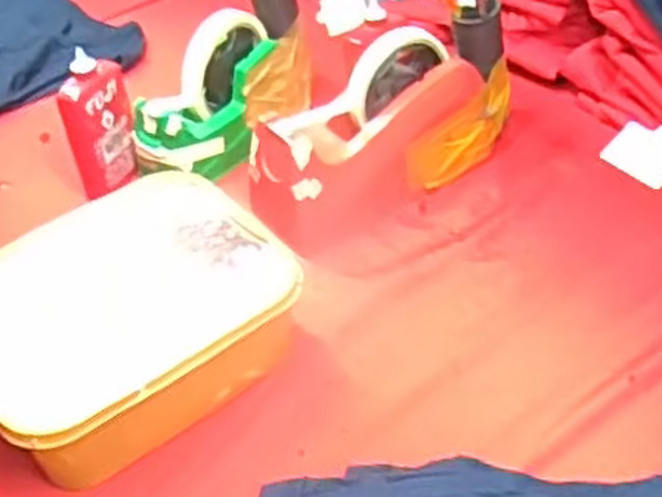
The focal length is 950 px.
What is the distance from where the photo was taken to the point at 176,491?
1.827 feet

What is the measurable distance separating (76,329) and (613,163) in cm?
42.6

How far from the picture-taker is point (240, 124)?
0.78 m

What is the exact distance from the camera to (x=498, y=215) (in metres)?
0.71

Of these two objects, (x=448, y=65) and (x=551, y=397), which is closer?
(x=551, y=397)

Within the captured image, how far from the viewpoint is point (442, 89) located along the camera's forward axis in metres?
0.71

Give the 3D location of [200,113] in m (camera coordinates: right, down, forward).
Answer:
(-0.106, -0.109, 0.772)

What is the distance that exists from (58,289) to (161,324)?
7.6 centimetres

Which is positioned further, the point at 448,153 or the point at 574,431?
the point at 448,153

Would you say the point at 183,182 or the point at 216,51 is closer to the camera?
the point at 183,182

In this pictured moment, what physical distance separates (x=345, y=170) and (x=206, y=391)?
19.6cm

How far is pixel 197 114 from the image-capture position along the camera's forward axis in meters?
0.77

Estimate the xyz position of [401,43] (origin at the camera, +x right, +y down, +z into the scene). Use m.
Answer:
(0.052, -0.151, 0.696)

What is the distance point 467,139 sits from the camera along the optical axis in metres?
0.74

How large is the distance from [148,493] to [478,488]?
19.0cm

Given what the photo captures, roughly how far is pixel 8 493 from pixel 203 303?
159 mm

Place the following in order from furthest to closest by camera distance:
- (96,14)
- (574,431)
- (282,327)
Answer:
(96,14) > (282,327) > (574,431)

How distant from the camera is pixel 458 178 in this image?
0.75 meters

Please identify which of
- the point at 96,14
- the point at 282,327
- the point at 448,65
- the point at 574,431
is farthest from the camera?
the point at 96,14

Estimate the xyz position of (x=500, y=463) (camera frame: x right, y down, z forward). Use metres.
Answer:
(0.099, 0.125, 0.552)

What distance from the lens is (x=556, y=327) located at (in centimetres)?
62.8

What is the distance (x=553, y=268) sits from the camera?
0.67m

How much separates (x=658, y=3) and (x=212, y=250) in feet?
1.17
